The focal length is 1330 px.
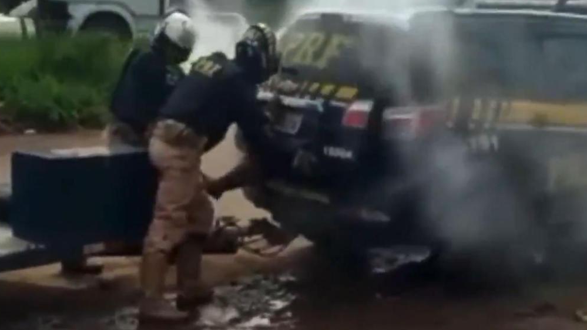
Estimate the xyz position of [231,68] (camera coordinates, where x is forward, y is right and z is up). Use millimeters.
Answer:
(7457, -345, 541)

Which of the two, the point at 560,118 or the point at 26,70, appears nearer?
the point at 560,118

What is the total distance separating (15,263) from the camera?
7171mm

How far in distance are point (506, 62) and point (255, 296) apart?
81.8 inches

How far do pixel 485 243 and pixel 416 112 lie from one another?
1053 mm

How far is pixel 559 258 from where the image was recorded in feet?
27.8

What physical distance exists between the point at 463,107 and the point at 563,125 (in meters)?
0.68

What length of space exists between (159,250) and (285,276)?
155cm

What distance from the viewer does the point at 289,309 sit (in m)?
7.85

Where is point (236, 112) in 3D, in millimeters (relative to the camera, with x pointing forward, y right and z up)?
(7476, -320, 295)

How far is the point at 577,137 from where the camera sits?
8.03m

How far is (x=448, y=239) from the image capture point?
794 cm

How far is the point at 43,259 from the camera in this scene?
7.26 metres

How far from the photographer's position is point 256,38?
750 cm

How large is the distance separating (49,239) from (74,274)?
124cm

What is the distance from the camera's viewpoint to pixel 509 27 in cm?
809

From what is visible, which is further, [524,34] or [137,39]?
[137,39]

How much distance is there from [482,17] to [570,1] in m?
0.80

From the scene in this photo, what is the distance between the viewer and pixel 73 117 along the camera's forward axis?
14.7 metres

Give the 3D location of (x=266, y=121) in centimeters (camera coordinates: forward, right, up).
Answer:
(764, -16, 25)

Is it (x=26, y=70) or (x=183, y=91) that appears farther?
(x=26, y=70)
